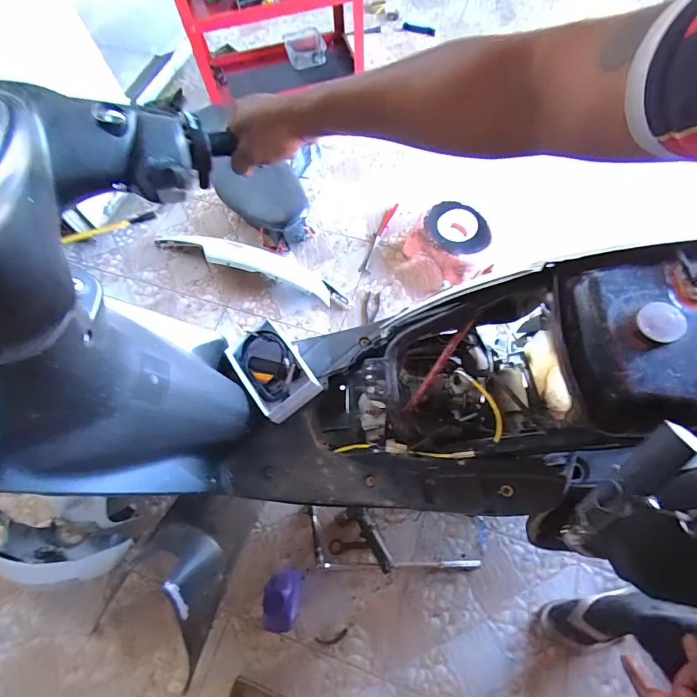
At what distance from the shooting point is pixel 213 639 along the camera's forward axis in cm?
101.8

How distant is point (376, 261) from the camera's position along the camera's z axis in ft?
4.883

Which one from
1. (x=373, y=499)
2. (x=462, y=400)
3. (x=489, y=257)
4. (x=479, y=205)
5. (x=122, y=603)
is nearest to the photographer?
(x=462, y=400)

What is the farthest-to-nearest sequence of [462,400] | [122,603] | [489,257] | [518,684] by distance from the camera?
[489,257], [122,603], [518,684], [462,400]

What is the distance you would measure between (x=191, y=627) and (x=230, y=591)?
12.2 centimetres

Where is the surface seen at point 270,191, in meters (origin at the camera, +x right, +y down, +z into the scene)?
(-0.283, -0.573, 1.460)

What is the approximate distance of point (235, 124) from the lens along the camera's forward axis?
44.8 cm

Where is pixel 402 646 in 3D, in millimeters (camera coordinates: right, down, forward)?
(137, 746, 1005)

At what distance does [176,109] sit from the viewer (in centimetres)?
179.3

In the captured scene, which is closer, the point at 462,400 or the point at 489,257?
the point at 462,400

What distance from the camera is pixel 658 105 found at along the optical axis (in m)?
0.213

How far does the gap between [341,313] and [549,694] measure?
1163 millimetres

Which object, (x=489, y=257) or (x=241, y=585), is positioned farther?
(x=489, y=257)

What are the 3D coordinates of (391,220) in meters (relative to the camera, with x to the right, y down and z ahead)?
(0.175, -0.514, 1.616)

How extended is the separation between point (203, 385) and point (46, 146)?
0.534 metres

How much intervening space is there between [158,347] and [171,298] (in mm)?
792

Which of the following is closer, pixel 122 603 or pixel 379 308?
pixel 122 603

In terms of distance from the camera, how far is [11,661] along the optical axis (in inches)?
39.86

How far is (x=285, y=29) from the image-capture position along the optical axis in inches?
81.53

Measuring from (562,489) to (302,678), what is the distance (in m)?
0.811

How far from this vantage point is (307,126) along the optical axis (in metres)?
0.432

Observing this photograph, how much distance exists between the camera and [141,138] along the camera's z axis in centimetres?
38.4

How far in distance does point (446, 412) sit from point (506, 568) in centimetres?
57.8
